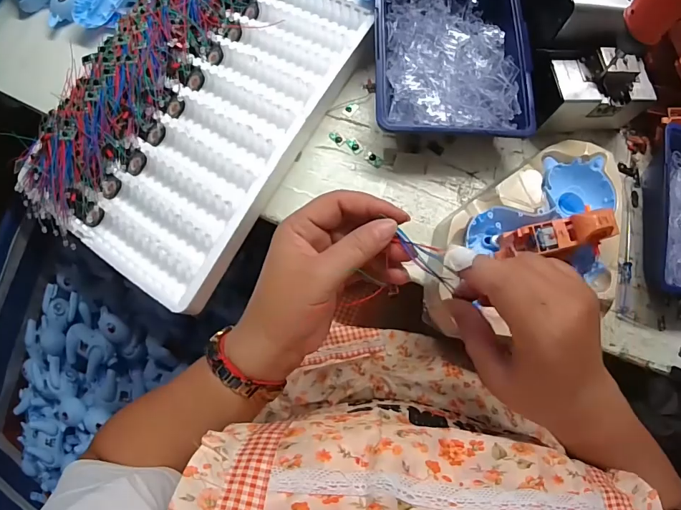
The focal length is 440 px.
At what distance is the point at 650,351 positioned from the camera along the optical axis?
1.185 ft

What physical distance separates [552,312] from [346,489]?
0.453ft

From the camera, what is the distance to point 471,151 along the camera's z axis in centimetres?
40.7

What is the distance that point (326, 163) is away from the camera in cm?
40.6

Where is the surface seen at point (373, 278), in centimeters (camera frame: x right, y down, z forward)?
(2.1, 1.5, 28.4)

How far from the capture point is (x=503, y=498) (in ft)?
0.665

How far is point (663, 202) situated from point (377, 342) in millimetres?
316

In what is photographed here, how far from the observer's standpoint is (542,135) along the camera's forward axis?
1.330 ft

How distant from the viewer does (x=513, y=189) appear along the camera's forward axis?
34.5 centimetres

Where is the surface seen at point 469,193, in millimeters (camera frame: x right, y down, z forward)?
(120, -56, 394)

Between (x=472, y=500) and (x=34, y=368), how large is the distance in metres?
0.943

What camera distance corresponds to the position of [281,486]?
0.203 m

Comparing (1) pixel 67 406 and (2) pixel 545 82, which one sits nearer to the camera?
(2) pixel 545 82

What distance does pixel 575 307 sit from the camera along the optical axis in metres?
0.213

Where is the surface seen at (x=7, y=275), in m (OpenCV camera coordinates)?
(-0.702, 0.066, 0.734)

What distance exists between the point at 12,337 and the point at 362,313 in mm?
877

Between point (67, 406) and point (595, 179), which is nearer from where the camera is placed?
point (595, 179)

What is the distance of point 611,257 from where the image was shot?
0.332 metres

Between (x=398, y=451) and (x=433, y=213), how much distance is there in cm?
22.9

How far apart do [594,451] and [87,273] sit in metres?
0.898
